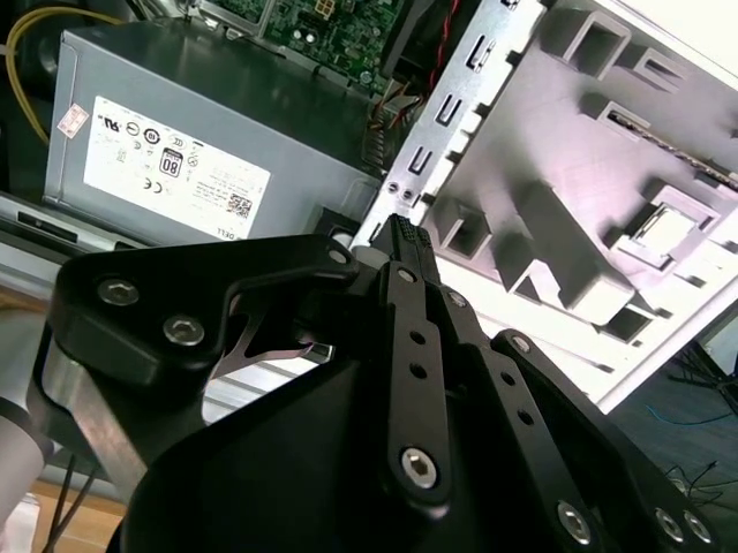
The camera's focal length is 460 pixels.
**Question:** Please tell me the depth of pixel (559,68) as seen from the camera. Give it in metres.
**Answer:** 0.315m

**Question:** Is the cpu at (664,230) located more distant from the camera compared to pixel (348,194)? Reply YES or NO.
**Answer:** YES

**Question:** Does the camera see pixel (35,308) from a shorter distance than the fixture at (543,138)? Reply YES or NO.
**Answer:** NO

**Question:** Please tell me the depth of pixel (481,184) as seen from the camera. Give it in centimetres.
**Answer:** 36.3cm

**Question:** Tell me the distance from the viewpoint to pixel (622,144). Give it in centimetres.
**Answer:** 34.0cm

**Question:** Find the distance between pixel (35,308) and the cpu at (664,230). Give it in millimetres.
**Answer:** 573mm

